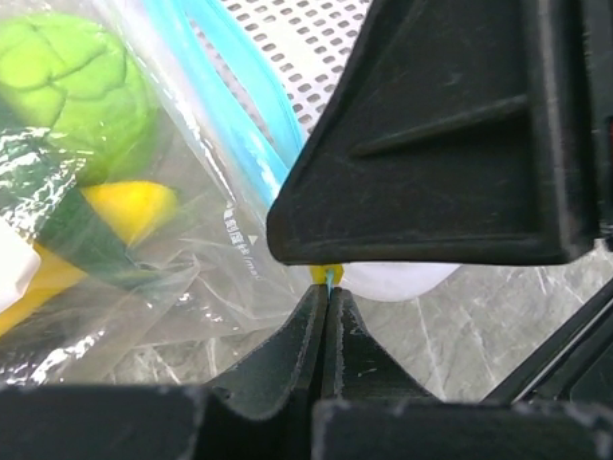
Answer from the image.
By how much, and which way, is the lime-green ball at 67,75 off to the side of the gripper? My estimate is 9 cm to the left.
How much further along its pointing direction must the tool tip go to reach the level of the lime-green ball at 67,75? The lime-green ball at 67,75: 7 cm.
